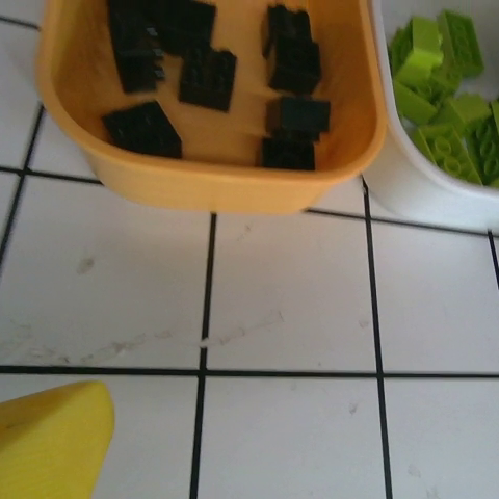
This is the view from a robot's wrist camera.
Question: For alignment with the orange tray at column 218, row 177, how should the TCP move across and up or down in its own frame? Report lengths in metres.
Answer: left: 0.040 m / up: 0.022 m

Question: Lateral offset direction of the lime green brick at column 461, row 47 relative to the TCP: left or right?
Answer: right

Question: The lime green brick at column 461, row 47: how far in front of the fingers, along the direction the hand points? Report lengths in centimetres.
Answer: 32.1 cm

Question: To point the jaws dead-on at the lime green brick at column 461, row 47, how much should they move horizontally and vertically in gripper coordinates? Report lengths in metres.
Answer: right: 0.127 m / up: 0.074 m

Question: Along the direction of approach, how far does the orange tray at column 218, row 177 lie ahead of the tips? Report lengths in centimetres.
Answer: 10.4 cm

